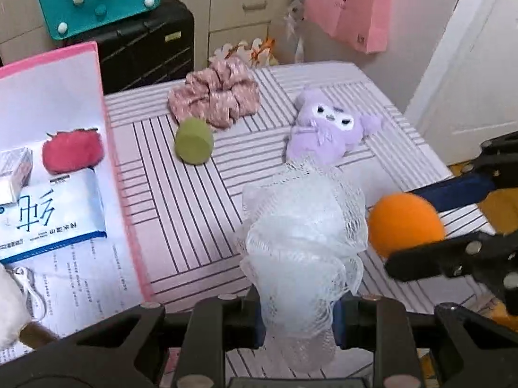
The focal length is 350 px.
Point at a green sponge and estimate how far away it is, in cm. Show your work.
Pixel: (194, 141)
Endpoints: (188, 163), (201, 119)
Size in the image = sqrt((201 - 188)^2 + (163 - 119)^2) = 46 px
True size ≈ 4.5 cm
Depth = focal length * true size / size in the image = 350 * 4.5 / 46 = 34.2 cm
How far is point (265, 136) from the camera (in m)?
0.392
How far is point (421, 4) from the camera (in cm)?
75.6
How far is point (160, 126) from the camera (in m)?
0.372
